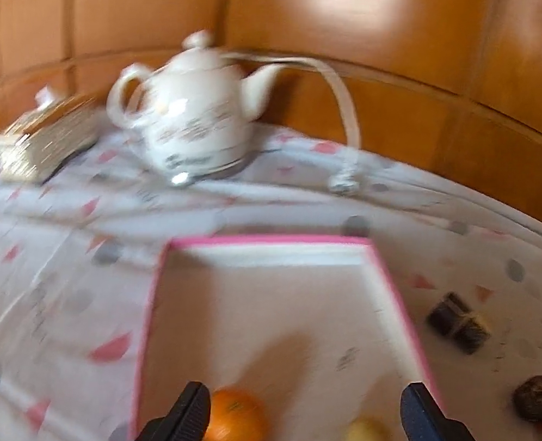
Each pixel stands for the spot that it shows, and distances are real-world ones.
Pixel (265, 191) and pixel (500, 269) are thirty-one centimetres apart.
Pixel (52, 269) sits thirty centimetres from the camera.
The picture puts pixel (500, 269) at a depth of thirty-five centimetres.
